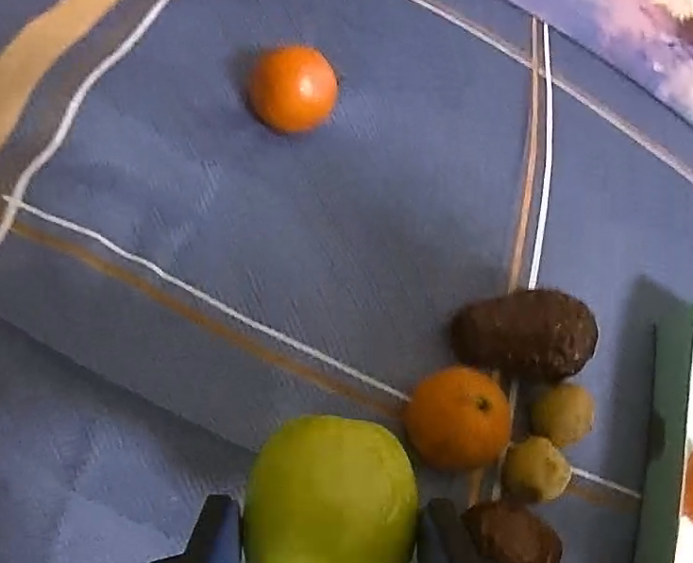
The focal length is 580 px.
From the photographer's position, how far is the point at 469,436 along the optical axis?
175mm

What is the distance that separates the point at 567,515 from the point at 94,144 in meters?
0.230

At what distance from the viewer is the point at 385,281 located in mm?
216

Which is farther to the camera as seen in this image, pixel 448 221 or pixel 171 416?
pixel 448 221

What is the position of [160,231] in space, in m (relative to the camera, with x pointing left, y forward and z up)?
(0.064, 0.192, 0.018)

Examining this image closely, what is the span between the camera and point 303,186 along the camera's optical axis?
0.724ft

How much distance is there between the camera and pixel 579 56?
1.154ft

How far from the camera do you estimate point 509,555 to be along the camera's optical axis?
16.0cm

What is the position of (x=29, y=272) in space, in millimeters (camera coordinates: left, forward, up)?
(103, 170, 5)

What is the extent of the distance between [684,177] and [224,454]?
0.333 meters

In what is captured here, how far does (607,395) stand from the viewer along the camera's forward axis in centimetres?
23.4

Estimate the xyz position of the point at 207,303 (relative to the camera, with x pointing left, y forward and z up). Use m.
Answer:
(0.046, 0.188, -0.007)

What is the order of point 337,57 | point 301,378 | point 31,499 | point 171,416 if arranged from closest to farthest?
point 31,499 < point 171,416 < point 301,378 < point 337,57

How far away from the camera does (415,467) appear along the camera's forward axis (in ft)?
0.620

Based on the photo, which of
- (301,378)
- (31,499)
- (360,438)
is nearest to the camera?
(360,438)

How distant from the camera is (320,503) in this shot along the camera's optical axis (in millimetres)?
105

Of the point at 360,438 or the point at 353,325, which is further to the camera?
the point at 353,325

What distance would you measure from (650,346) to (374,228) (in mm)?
151

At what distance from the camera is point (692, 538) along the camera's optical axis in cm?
21.8

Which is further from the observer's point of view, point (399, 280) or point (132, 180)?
point (399, 280)

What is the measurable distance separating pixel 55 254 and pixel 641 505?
0.834ft

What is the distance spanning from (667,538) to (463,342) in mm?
116

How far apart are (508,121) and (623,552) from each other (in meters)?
0.211
